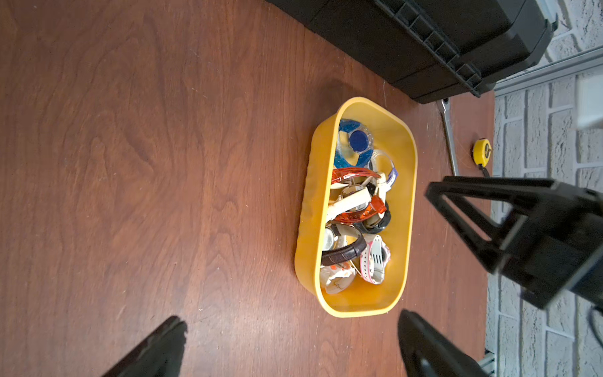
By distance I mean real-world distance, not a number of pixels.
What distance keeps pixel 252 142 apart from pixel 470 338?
712mm

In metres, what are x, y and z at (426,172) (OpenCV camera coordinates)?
(0.260, -0.031, 0.476)

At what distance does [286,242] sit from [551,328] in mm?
754

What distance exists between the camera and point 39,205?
6.87 inches

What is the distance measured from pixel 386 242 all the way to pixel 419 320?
0.931 feet

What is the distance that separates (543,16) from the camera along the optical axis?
28.7cm

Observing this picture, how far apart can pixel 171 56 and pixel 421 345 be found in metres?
0.290

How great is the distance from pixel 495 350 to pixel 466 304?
240mm

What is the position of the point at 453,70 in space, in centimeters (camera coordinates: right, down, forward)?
(22.0, -16.0, 33.2)

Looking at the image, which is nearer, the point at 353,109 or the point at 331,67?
the point at 353,109

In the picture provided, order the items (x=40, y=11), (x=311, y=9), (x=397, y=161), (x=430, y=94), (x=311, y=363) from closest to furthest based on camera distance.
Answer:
(x=40, y=11)
(x=311, y=9)
(x=311, y=363)
(x=397, y=161)
(x=430, y=94)

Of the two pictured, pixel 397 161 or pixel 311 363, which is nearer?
pixel 311 363

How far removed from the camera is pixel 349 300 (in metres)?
0.299

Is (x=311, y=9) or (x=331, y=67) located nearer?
(x=311, y=9)

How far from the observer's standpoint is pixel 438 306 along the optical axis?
493 millimetres

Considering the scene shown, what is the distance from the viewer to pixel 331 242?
306 mm

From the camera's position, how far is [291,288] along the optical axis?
11.67 inches

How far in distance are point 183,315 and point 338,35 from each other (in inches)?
14.91

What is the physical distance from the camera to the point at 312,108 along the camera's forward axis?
320 mm

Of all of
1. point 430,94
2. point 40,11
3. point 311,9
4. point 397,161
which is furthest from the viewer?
point 430,94

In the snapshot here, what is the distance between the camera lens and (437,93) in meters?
0.409

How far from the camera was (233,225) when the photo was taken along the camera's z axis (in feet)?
0.844

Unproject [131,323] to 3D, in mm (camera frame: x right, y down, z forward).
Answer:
(-159, 117, 203)
